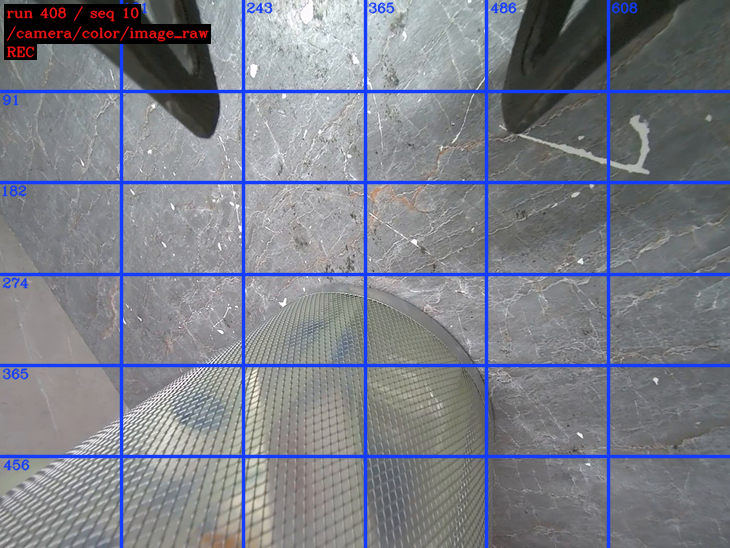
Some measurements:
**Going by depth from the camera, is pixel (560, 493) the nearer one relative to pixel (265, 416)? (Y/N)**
N

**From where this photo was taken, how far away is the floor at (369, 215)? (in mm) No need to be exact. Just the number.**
215

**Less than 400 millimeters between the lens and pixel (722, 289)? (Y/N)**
Y

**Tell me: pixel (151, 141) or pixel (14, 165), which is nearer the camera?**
pixel (151, 141)

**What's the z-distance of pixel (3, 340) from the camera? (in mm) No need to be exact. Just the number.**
491

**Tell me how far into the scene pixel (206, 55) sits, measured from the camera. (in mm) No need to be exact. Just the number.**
90

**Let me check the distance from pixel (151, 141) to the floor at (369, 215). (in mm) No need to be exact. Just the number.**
218

